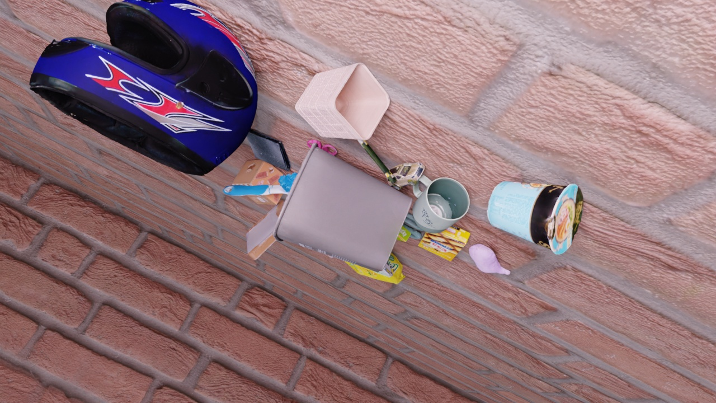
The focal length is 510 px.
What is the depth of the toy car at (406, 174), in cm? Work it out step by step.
Opposite edges: (388, 180), (425, 167)
True size ≈ 7.3 cm
Apparent size = √((425 − 388)² + (180 − 167)²) = 39 px
Distance from the camera = focal length × true size / apparent size = 510 × 7.3 / 39 = 95.5 cm
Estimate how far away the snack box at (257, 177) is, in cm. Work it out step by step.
Opposite edges: (239, 171), (281, 196)
True size ≈ 12.6 cm
Apparent size = √((281 − 239)² + (196 − 171)²) = 49 px
Distance from the camera = focal length × true size / apparent size = 510 × 12.6 / 49 = 131.1 cm
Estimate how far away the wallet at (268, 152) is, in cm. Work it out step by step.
Opposite edges: (250, 129), (289, 170)
True size ≈ 13.2 cm
Apparent size = √((289 − 250)² + (170 − 129)²) = 57 px
Distance from the camera = focal length × true size / apparent size = 510 × 13.2 / 57 = 118.1 cm
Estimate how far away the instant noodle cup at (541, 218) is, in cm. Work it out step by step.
Opposite edges: (487, 215), (581, 215)
True size ≈ 15.1 cm
Apparent size = 581 − 487 = 94 px
Distance from the camera = focal length × true size / apparent size = 510 × 15.1 / 94 = 81.9 cm
